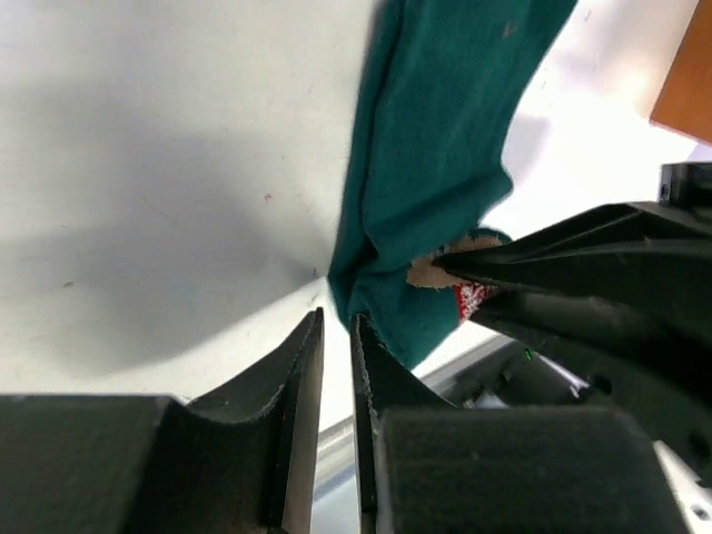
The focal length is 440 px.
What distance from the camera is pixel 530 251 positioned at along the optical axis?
15.7 centimetres

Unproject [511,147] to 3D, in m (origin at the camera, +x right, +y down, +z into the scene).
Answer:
(0.077, -0.060, 0.212)

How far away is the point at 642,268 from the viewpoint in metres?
0.111

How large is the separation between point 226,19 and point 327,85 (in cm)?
3.4

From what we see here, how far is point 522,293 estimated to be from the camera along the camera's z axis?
6.82 inches

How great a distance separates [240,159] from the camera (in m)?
0.117

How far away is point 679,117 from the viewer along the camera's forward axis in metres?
0.313

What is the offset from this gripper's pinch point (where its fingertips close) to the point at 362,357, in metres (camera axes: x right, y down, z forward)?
(0.008, 0.003, -0.048)

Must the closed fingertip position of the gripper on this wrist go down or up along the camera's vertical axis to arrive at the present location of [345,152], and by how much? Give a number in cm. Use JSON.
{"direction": "up", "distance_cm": 5.6}

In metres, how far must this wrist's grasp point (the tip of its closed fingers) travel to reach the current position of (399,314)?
0.027

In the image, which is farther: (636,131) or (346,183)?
(636,131)

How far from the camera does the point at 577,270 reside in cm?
13.4

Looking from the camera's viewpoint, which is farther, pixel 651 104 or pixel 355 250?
pixel 651 104

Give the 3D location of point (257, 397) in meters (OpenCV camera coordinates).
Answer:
(-0.017, 0.023, 0.077)

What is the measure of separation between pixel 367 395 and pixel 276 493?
0.022m

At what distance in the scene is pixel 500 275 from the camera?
0.520 feet

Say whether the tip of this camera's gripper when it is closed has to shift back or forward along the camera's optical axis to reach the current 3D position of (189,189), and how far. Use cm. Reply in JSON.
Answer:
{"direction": "back", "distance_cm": 3.7}

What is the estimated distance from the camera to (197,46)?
0.307 feet

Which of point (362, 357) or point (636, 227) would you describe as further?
point (636, 227)

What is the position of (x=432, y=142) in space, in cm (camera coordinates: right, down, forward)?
(2.8, -4.5, 15.4)

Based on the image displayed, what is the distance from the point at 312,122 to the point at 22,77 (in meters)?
0.068

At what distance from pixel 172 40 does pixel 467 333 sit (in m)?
0.293

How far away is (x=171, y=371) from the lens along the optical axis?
146 mm

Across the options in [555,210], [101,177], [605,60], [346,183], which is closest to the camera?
[101,177]

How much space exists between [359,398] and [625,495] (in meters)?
0.054

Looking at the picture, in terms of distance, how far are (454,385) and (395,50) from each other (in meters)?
0.304

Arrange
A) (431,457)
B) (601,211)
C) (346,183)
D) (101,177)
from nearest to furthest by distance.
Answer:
(431,457) → (101,177) → (346,183) → (601,211)
